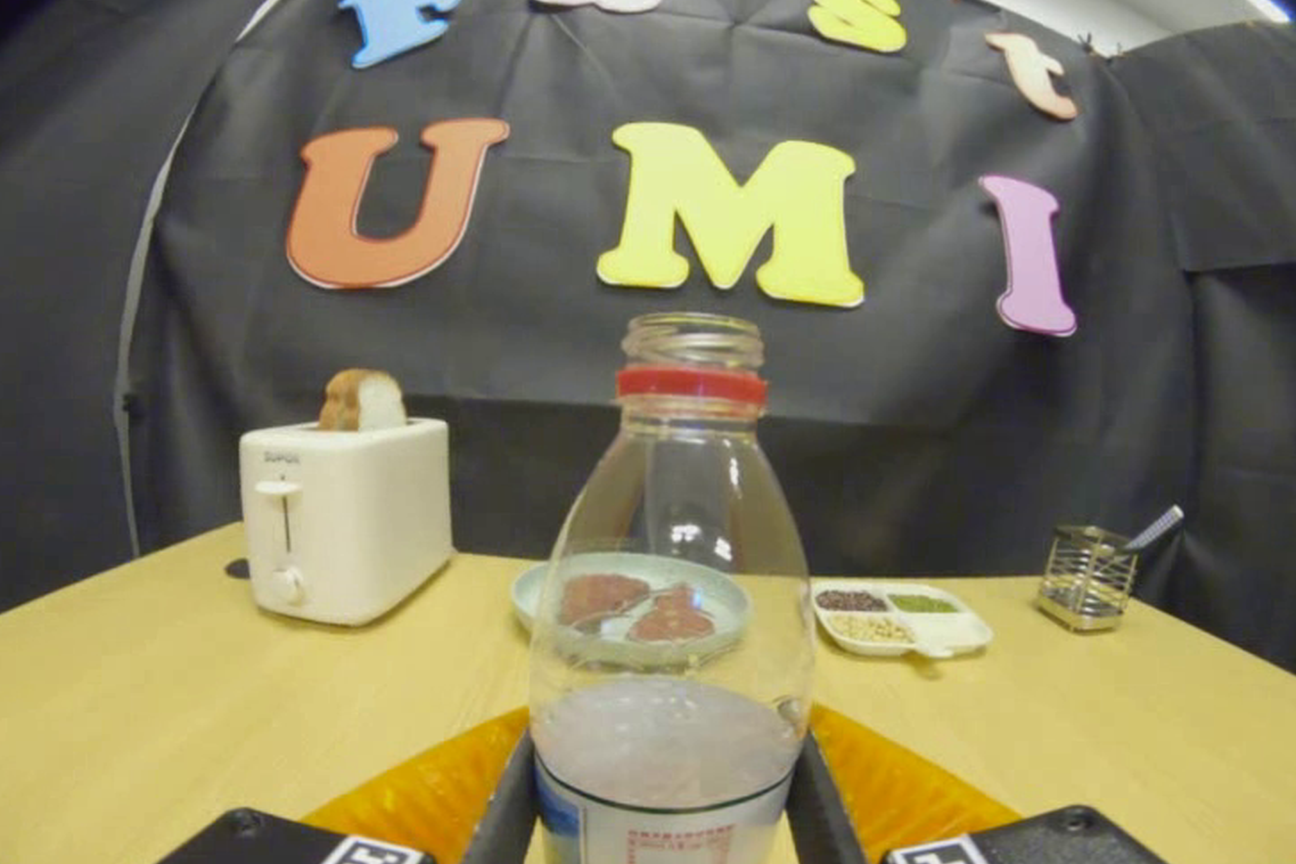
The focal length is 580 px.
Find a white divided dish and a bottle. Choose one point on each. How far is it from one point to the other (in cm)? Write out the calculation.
White divided dish: at (885, 627), depth ≈ 45.2 cm
Bottle: at (671, 619), depth ≈ 10.1 cm
Offset across the image ≈ 21.2 cm
Depth offset = 45.2 - 10.1 = 35.1 cm
Total distance = sqrt(offset across the image^2 + depth offset^2) = sqrt(21.2^2 + 35.1^2) = 41.0 cm
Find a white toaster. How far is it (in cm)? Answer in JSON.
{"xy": [346, 490], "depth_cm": 36.6}
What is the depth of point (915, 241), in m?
0.672
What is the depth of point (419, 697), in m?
0.308
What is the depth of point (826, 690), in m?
0.369
